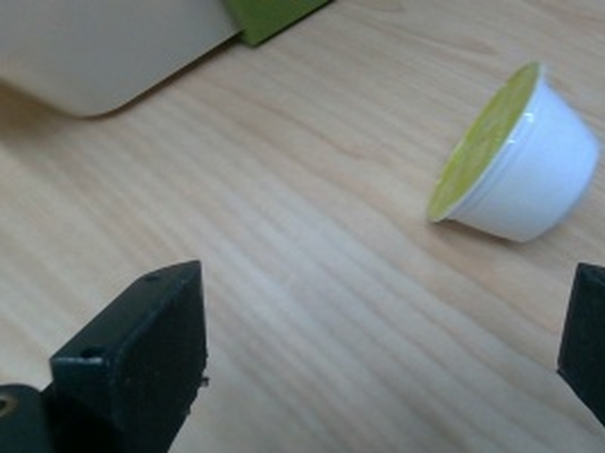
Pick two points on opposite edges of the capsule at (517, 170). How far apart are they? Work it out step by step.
Actual size ≈ 4.3 cm
Edge pixels: (475, 227), (568, 104)
Size in the image = √((568 - 475)² + (227 - 104)²) = 154 px
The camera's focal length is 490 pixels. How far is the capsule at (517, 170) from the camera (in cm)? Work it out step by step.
Depth = focal length · actual size / size in the image = 490 · 4.3 / 154 = 13.7 cm
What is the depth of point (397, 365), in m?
0.135
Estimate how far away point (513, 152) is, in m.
0.131
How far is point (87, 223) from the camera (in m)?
0.157
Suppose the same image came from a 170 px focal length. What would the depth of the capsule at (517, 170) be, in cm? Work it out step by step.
Depth = focal length · actual size / size in the image = 170 · 4.3 / 154 = 4.7 cm
